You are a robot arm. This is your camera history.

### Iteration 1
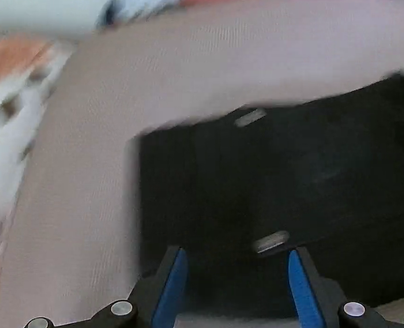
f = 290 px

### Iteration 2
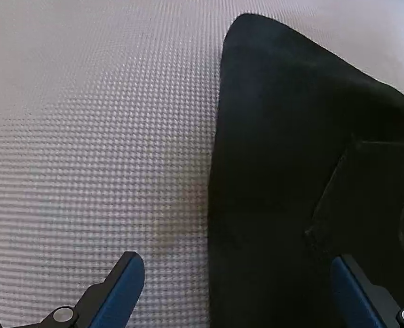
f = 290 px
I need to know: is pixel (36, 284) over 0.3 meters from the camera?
No.
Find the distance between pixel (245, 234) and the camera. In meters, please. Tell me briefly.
I'd estimate 0.116 meters.
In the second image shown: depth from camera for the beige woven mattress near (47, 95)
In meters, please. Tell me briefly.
Approximately 0.148 meters.
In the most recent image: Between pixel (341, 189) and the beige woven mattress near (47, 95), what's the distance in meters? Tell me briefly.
~0.164 meters
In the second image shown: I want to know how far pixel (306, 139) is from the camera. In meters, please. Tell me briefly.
I'd say 0.119 meters.
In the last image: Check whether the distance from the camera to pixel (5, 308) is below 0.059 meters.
No.
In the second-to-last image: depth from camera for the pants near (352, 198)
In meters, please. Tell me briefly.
I'd estimate 0.186 meters.
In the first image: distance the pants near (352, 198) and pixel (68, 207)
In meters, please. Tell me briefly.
I get 0.263 meters.
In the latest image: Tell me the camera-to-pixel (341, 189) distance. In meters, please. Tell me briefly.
0.118 meters from the camera.
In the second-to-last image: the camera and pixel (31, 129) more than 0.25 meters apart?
Yes.
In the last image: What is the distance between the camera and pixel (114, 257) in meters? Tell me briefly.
Pixel (114, 257) sits about 0.127 meters away.
